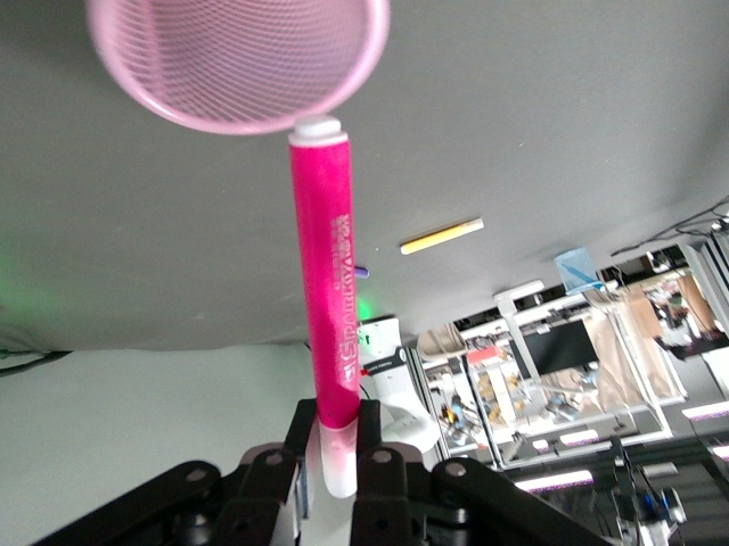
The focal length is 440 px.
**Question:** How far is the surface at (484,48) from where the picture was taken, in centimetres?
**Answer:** Roughly 31.1 centimetres

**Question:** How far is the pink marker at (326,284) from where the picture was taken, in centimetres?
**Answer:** Roughly 12.6 centimetres

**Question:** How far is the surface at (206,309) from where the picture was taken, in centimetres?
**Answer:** Roughly 70.4 centimetres

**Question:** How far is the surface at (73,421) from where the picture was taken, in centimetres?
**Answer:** Roughly 68.8 centimetres

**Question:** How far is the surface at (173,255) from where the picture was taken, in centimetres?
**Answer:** Roughly 48.2 centimetres

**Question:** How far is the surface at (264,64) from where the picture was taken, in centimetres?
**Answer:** Roughly 17.9 centimetres

